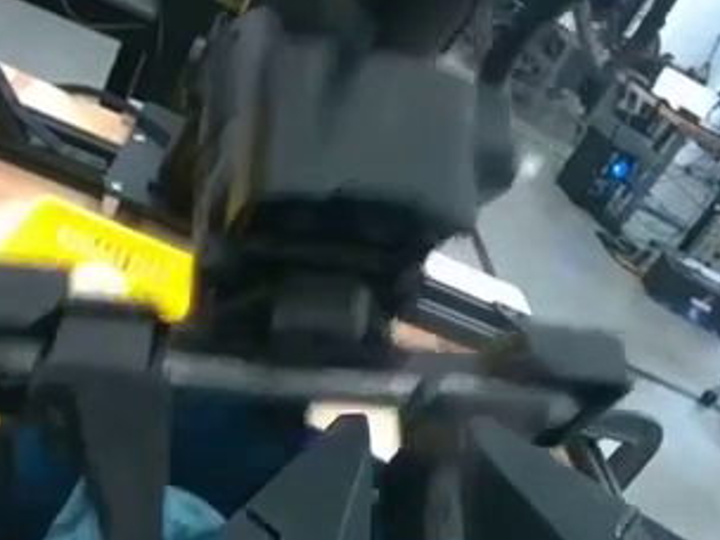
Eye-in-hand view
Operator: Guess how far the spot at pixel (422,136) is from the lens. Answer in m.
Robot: Maybe 0.165 m.
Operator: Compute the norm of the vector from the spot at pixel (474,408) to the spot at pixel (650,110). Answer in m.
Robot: Roughly 4.736 m in a straight line.
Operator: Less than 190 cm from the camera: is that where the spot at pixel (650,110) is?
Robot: nope
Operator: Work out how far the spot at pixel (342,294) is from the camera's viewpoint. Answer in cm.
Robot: The depth is 19.8 cm.
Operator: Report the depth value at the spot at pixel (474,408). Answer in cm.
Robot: The camera is 19.8 cm from the spot at pixel (474,408).
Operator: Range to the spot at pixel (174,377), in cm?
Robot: The camera is 18.5 cm from the spot at pixel (174,377).
